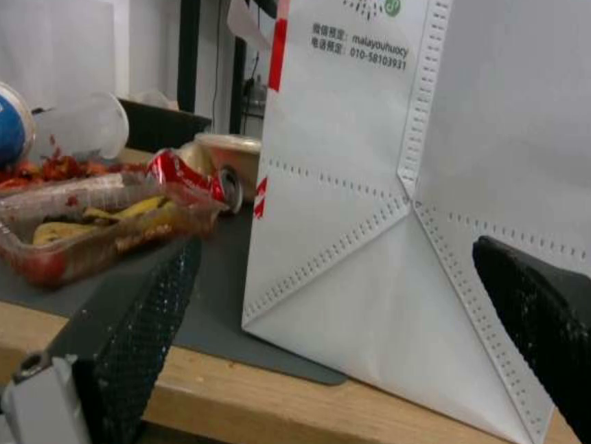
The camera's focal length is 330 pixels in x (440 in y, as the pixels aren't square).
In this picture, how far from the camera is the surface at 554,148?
16 cm
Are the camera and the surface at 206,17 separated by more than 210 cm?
no
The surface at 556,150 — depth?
16 cm
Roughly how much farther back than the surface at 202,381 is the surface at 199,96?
100 cm
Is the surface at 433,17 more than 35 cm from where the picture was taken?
no
